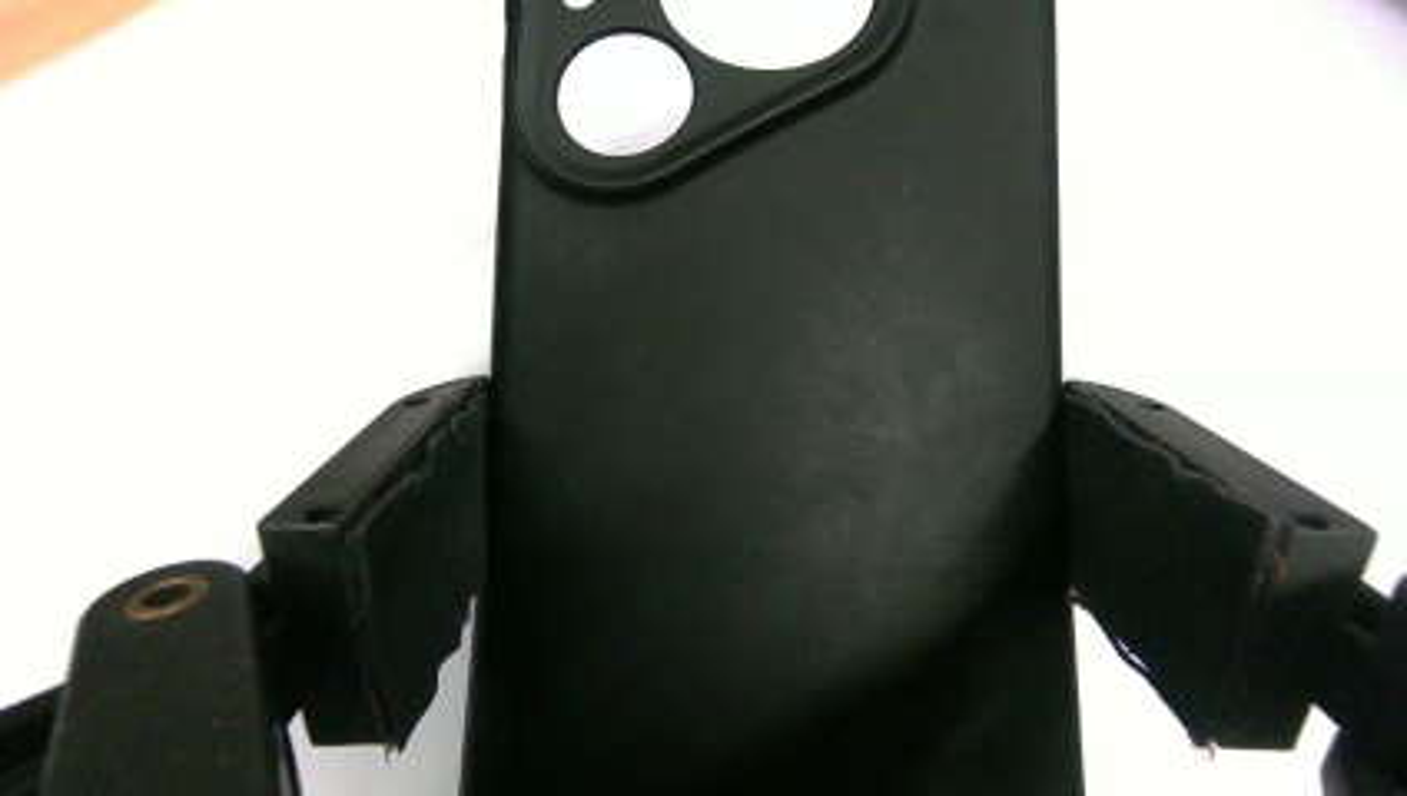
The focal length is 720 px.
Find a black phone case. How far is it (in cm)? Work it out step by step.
Pixel: (774, 608)
Opposite edges: (492, 398), (1056, 398)
Size in pixels = 1056 - 492 = 564 px
Physical size ≈ 6.7 cm
Depth = focal length * physical size / size in pixels = 720 * 6.7 / 564 = 8.6 cm
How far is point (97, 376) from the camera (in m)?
0.172
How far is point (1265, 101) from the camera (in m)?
0.207
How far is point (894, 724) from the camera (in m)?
0.083
